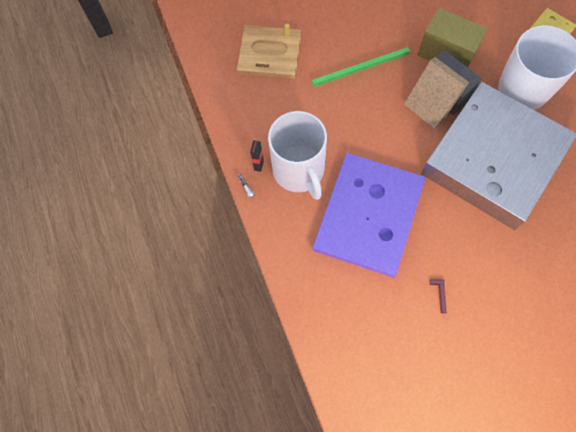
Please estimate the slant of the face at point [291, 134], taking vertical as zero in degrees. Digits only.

0

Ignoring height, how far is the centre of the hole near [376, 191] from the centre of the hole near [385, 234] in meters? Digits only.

0.071

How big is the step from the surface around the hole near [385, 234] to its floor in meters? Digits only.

0.013

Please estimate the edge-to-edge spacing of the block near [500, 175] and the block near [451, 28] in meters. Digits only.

0.041

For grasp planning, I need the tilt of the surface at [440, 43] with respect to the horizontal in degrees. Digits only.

89

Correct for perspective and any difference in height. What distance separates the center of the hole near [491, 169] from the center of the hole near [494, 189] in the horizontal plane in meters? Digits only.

0.032

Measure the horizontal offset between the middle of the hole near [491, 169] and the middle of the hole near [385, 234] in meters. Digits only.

0.183

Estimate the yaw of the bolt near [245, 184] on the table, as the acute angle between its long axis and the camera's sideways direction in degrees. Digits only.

59

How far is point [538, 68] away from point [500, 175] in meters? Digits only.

0.230

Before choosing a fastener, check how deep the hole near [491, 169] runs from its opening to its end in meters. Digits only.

0.007

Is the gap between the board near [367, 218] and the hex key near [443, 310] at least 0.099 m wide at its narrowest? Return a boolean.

false

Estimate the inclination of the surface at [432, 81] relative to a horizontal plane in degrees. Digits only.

63

